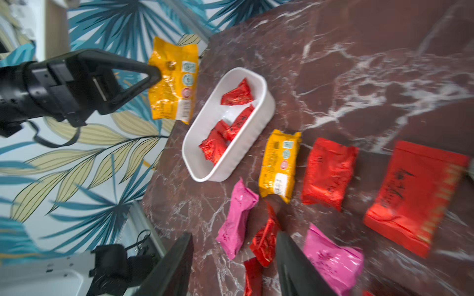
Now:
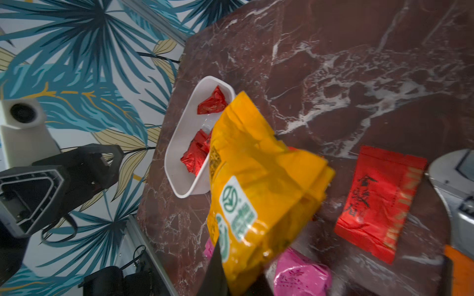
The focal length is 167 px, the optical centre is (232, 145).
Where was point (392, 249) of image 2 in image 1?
[426, 243]
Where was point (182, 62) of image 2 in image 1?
[204, 57]
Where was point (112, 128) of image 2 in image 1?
[130, 111]
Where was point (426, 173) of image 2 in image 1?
[467, 170]
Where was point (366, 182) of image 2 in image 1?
[401, 175]
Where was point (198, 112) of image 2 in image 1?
[221, 103]
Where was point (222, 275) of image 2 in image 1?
on the gripper
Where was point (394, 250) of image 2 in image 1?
[429, 243]
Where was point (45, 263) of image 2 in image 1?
[47, 235]
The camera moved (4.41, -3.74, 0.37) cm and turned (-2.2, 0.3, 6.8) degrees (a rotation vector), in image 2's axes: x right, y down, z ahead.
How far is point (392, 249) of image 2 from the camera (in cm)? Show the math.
In image 1: (426, 243)
Lens distortion: small, but non-square pixels can throw off triangulation
Estimated depth ≈ 17.4 cm
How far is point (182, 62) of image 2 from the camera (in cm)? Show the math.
In image 1: (204, 57)
Lens distortion: small, but non-square pixels can throw off triangulation
Estimated depth ≈ 66.5 cm
